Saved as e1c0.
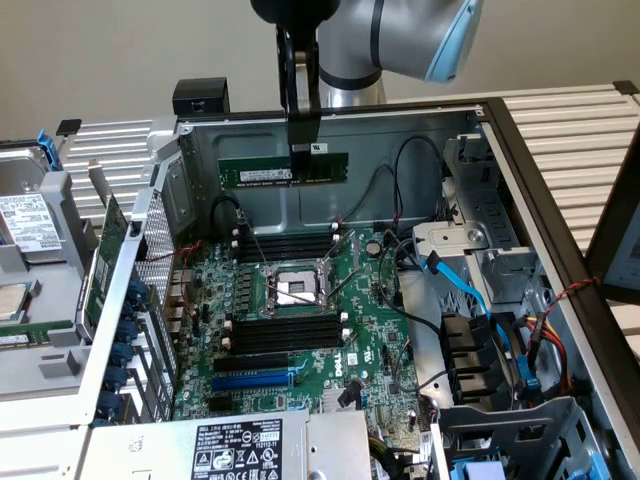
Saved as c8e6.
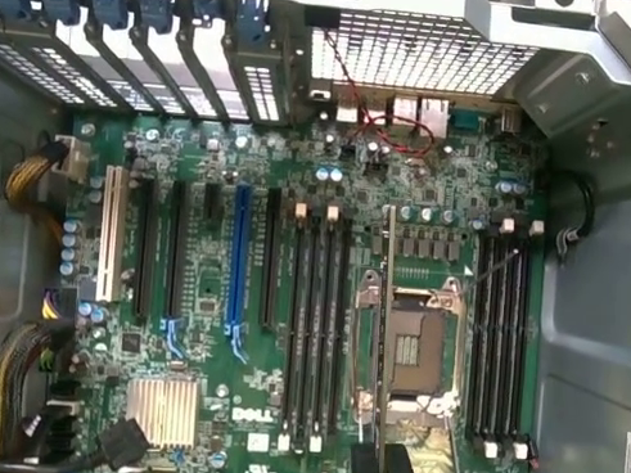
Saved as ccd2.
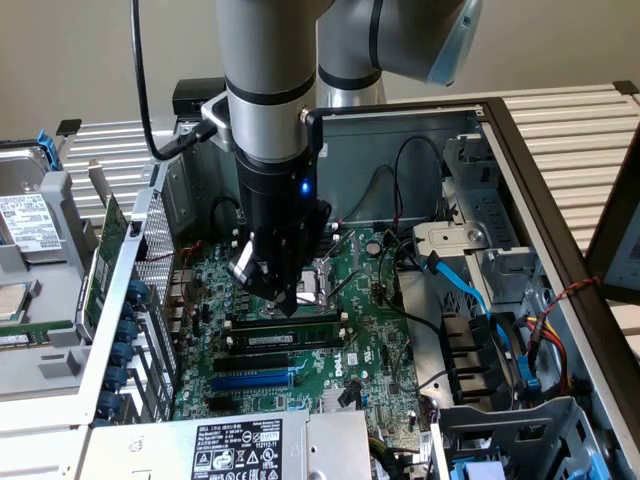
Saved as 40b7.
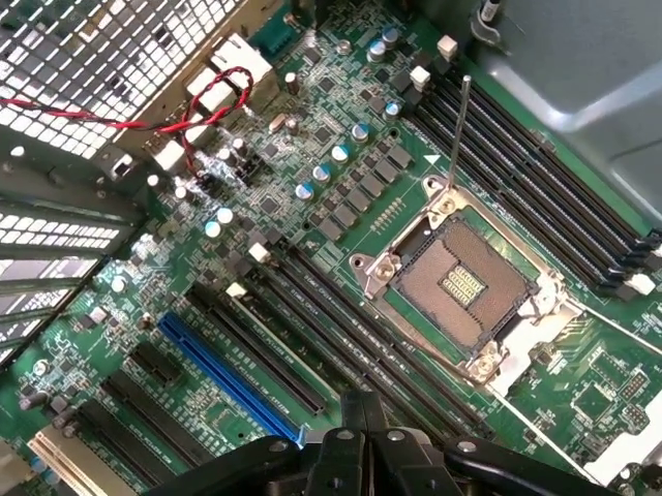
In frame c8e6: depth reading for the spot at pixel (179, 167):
344 mm
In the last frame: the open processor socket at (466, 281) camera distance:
211 mm
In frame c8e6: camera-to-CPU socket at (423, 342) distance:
335 mm
